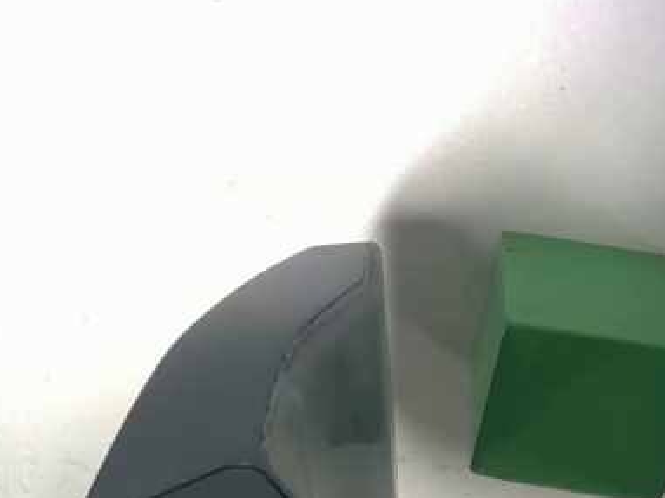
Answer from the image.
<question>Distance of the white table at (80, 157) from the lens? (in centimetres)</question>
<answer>Approx. 16.6 cm</answer>
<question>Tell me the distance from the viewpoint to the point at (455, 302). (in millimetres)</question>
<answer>Approx. 163 mm</answer>
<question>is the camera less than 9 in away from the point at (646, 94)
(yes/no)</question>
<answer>Yes</answer>
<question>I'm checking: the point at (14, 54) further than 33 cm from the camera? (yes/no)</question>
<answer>No</answer>
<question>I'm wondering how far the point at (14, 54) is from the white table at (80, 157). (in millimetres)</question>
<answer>Approx. 25 mm</answer>
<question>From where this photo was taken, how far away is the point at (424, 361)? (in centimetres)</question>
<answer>Approx. 17.2 cm</answer>
